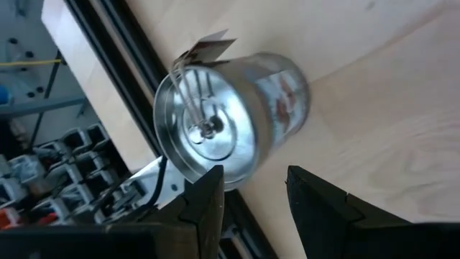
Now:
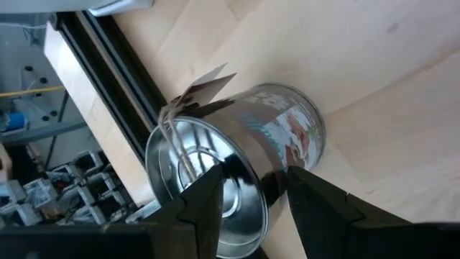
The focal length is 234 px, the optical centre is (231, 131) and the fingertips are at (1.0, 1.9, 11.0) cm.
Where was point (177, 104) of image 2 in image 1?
[186, 57]
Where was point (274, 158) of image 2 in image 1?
[266, 106]
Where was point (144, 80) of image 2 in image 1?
[146, 47]
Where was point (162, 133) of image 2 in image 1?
[171, 81]
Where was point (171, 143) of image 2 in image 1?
[179, 89]
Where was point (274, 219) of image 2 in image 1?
[263, 159]
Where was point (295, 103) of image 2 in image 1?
[286, 68]
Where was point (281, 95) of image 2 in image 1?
[275, 60]
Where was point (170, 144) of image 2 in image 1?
[178, 90]
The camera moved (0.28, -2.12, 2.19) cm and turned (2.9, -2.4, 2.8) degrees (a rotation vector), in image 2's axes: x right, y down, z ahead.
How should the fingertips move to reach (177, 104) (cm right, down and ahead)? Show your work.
In image 1: (186, 57)
Lens distortion: small
Corrected for the turn = (186, 57) rotated by (-2.9, 2.4, -2.8) degrees = (193, 72)
Parallax in y = 72 - 104 = -32 px
Pixels from centre = 72 - 131 = -59 px
Depth = (focal length · move down - pixels from centre · move ahead) / parallax = (234 · (-2.12) - (-59) · 2.19) / (-32) = (-496.08 - (-129.21)) / (-32) = -366.87 / (-32) = 11.5 cm
Right of the camera = (x - centre x) · depth / focal length = (177 - 231) · 11.5 / 234 = -2.7 cm
Down from the camera = (y - centre y) · depth / focal length = (104 - 131) · 11.5 / 234 = -1.3 cm
Offset = (right, down, depth) - fingertips = (-2.7, -1.3, 11.5) - (1.0, 1.9, 11.0) = (-3.7, -3.2, 0.5) cm
If I closed now, would that point be between the fingertips? no
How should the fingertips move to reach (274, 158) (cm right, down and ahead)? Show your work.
In image 1: (266, 106)
Lens distortion: small
Corrected for the turn = (266, 106) rotated by (-2.9, 2.4, -2.8) degrees = (275, 116)
Parallax in y = 116 - 158 = -42 px
Pixels from centre = 116 - 131 = -15 px
Depth = (focal length · move down - pixels from centre · move ahead) / parallax = (234 · (-2.12) - (-15) · 2.19) / (-42) = (-496.08 - (-32.85)) / (-42) = -463.23 / (-42) = 11.0 cm
Right of the camera = (x - centre x) · depth / focal length = (274 - 231) · 11.0 / 234 = 2.0 cm
Down from the camera = (y - centre y) · depth / focal length = (158 - 131) · 11.0 / 234 = 1.3 cm
Offset = (right, down, depth) - fingertips = (2.0, 1.3, 11.0) - (1.0, 1.9, 11.0) = (1.0, -0.6, 0.0) cm
If I closed now, would that point be between the fingertips? yes
